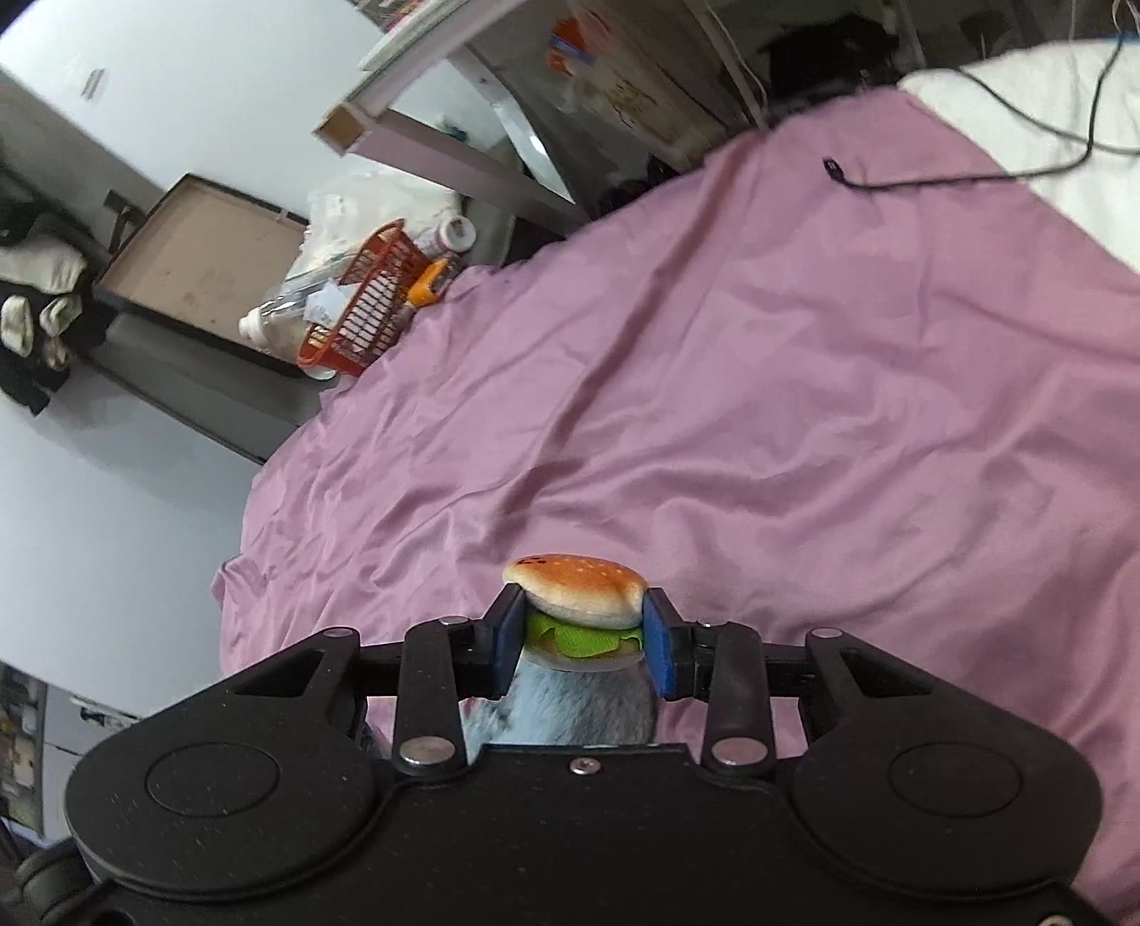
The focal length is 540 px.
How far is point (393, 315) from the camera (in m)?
0.59
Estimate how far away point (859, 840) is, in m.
0.04
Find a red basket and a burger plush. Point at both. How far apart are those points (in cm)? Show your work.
Red basket: at (390, 261), depth ~ 57.4 cm
Burger plush: at (583, 618), depth ~ 13.1 cm
Gap across the image ~ 36.9 cm
Depth gap = 57.4 - 13.1 = 44.3 cm
Distance = sqrt(gap across the image**2 + depth gap**2) = sqrt(36.9**2 + 44.3**2) = 57.7 cm
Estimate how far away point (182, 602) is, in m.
1.20
